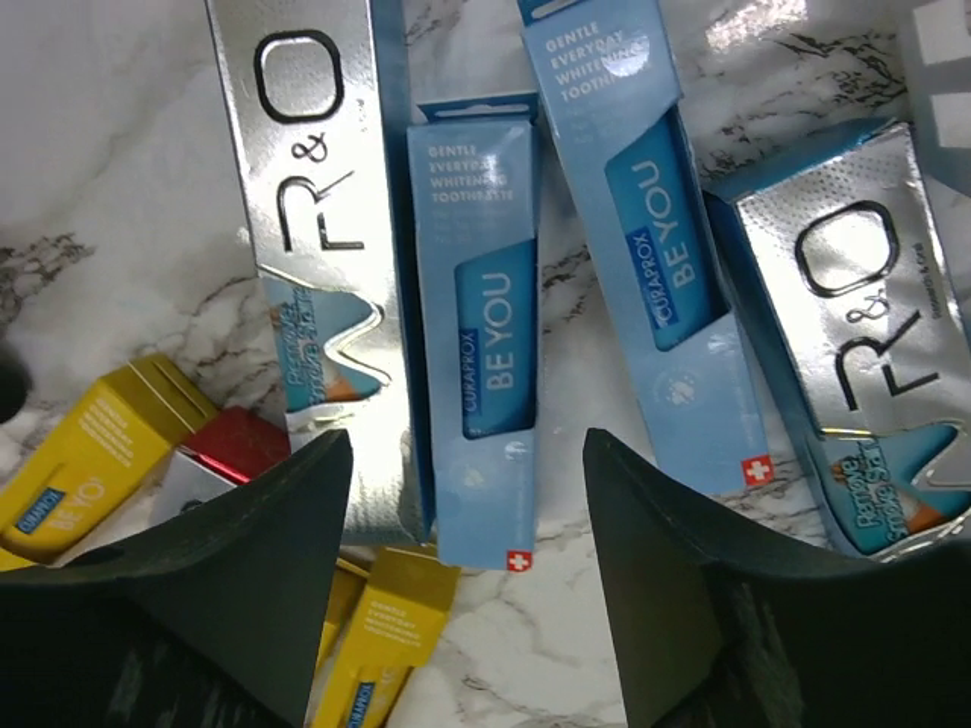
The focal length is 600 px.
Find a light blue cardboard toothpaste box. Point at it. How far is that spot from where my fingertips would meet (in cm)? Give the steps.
Where the fingertips would meet: at (465, 446), depth: about 14.9 cm
Light blue cardboard toothpaste box: at (474, 158), depth: about 17.6 cm
Forward = object depth - fingertip depth = 17.6 - 14.9 = 2.7 cm
Right of the fingertips: about 0.1 cm
Down from the fingertips: about -8.2 cm
Total distance = sqrt(forward^2 + right^2 + down^2) = sqrt(2.7^2 + 0.1^2 + (-8.2)^2) = 8.6 cm
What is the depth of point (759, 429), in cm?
19.4
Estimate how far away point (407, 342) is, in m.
0.192
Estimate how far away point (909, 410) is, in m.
0.178
